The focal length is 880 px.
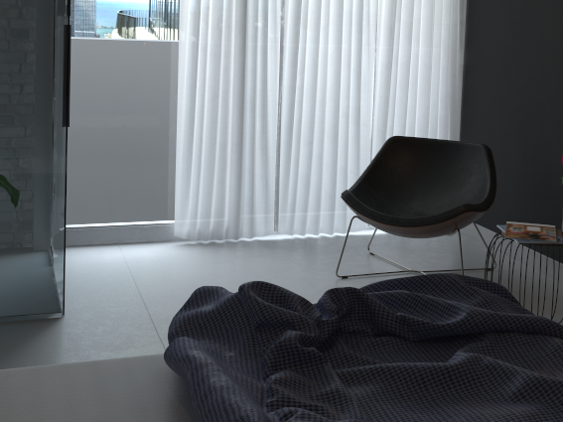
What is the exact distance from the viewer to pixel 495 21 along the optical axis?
5136mm

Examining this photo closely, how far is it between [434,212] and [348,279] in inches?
23.9

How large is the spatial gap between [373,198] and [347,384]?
2856 mm

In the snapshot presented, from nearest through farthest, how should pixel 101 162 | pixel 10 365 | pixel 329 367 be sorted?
pixel 329 367, pixel 10 365, pixel 101 162

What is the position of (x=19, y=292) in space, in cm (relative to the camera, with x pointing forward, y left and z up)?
(395, 111, -34)

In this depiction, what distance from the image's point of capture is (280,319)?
7.03ft

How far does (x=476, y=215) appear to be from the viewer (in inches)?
172

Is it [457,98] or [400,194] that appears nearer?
[400,194]

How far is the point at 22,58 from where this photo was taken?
3.73 metres

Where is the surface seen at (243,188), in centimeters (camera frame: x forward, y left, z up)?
(534, 22, 14)

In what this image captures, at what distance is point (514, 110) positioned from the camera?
4.99 meters

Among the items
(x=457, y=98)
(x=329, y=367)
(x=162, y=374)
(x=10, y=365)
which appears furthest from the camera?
(x=457, y=98)

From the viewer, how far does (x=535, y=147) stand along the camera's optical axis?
481 cm

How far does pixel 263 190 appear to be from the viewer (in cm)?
533

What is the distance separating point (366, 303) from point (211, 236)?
3149 millimetres

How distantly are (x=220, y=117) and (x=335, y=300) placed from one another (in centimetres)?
305

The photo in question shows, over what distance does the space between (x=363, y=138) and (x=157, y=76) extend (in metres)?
1.32

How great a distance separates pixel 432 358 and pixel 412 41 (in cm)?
363

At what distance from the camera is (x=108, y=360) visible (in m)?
2.37

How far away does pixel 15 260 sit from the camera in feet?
12.8

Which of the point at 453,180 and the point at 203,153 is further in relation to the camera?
the point at 203,153

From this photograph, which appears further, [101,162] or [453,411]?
[101,162]

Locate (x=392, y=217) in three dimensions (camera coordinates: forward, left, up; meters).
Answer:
(4.38, -0.55, -0.04)
